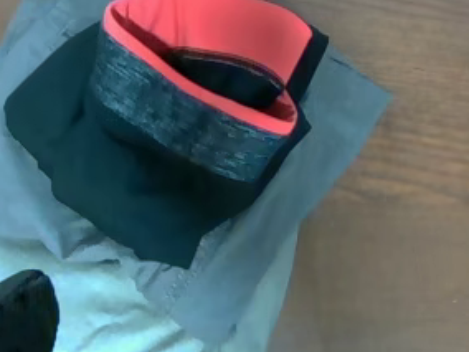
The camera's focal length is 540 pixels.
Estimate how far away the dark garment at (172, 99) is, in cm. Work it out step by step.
Real size ≈ 14.7 cm
Endpoints: (98, 25), (262, 189)
Apparent size = sqrt((262 - 98)^2 + (189 - 25)^2) = 232 px
Depth = focal length * real size / apparent size = 540 * 14.7 / 232 = 34.2 cm
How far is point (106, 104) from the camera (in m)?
0.336
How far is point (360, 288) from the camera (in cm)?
44.4
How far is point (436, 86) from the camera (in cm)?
52.6
